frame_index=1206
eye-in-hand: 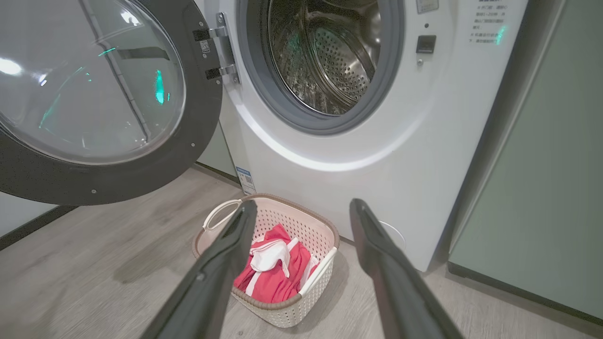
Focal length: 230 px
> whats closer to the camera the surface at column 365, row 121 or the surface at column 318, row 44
The surface at column 365, row 121
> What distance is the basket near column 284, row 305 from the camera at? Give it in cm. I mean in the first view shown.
38.5 cm
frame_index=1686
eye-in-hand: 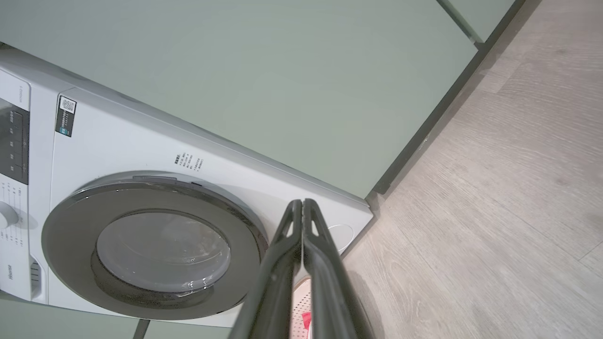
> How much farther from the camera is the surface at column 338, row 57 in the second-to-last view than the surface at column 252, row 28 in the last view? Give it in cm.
38.4 cm
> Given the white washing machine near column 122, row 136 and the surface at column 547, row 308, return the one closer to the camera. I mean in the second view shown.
The surface at column 547, row 308
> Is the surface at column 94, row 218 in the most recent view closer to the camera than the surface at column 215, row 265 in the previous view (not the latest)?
No
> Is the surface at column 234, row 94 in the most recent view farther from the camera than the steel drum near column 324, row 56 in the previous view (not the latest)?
No
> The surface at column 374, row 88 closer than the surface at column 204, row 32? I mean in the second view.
No
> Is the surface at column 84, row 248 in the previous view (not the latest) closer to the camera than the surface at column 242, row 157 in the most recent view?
No
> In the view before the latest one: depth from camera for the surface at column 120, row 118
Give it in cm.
43.3 cm
